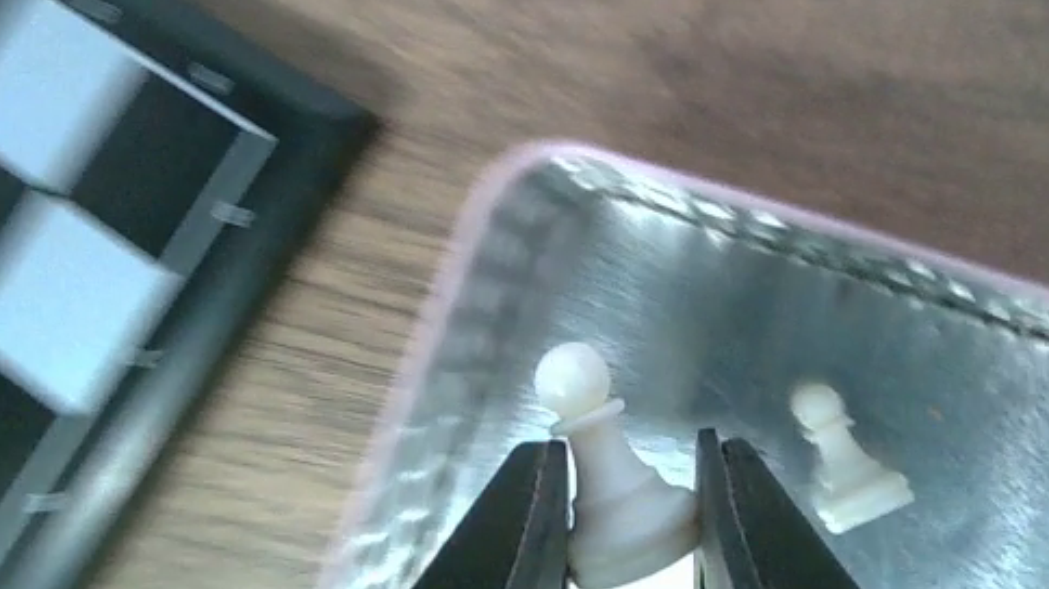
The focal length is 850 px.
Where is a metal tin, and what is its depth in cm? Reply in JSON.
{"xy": [1045, 419], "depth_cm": 15.3}
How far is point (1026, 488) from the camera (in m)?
0.152
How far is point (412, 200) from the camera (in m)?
0.177
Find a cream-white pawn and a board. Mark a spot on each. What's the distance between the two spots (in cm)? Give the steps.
Cream-white pawn: at (859, 490), depth ≈ 15.3 cm
Board: at (131, 165), depth ≈ 16.7 cm
Gap in the image plane ≈ 15.3 cm
Depth gap = 16.7 − 15.3 = 1.4 cm
Total distance = √(gap in the image plane² + depth gap²) = √(15.3² + 1.4²) = 15.4 cm
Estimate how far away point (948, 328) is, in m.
0.158
